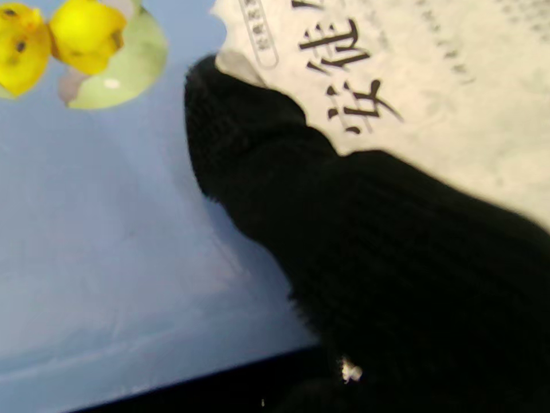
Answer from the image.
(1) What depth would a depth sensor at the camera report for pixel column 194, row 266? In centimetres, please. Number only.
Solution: 9.2
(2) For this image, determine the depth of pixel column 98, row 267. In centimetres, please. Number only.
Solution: 8.8
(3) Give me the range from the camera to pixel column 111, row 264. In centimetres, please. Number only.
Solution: 8.9
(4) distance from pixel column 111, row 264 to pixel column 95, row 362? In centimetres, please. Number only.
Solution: 2.7
